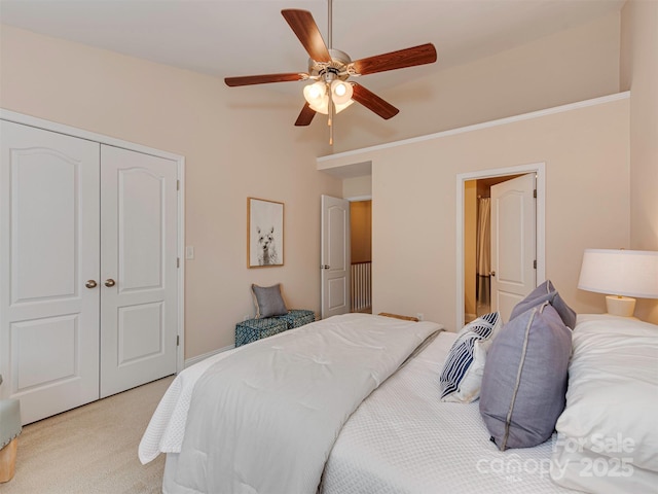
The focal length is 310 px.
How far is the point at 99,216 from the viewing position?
2.47m

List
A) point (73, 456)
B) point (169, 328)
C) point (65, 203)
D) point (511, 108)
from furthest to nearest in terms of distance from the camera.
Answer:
point (511, 108), point (169, 328), point (65, 203), point (73, 456)

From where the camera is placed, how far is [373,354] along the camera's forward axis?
5.06ft

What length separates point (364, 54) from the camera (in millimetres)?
3127

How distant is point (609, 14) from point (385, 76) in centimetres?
215

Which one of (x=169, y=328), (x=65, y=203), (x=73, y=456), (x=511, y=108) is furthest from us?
(x=511, y=108)

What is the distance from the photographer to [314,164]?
175 inches

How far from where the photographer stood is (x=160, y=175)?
9.39 feet

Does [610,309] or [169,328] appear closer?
[610,309]

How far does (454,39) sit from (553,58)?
1122mm

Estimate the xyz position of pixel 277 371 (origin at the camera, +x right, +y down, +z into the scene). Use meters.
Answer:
(-0.23, 0.55, 1.36)

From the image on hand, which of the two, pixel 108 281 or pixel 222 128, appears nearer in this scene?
pixel 108 281

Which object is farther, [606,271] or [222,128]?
[222,128]

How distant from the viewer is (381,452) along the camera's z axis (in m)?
0.93

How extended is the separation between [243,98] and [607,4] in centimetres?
357

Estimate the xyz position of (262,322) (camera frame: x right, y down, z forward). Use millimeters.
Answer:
(-728, 830, 3385)

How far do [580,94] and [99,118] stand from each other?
14.7ft

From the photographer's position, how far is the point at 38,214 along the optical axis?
2188 mm

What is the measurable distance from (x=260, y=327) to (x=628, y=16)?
4.32 metres

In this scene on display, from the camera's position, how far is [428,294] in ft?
11.5

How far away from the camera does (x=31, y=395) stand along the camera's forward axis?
216cm

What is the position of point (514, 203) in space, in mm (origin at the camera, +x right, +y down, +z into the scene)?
(1942, -457, 3227)

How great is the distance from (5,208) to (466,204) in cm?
478
